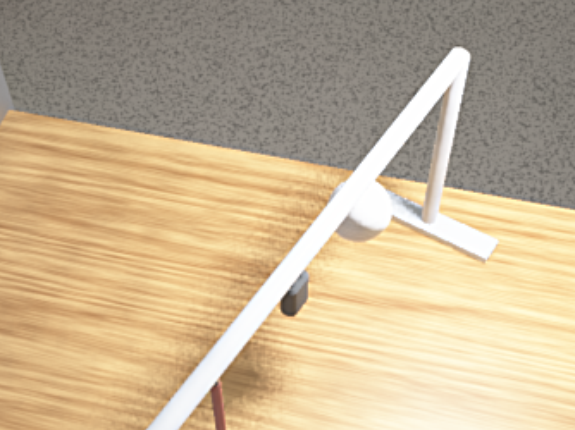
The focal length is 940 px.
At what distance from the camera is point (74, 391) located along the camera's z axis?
94.6 cm

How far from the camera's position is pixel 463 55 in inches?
34.95

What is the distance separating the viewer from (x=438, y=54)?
7.543 ft

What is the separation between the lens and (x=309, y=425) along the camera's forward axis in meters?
0.92

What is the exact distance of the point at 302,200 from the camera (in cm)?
111.2
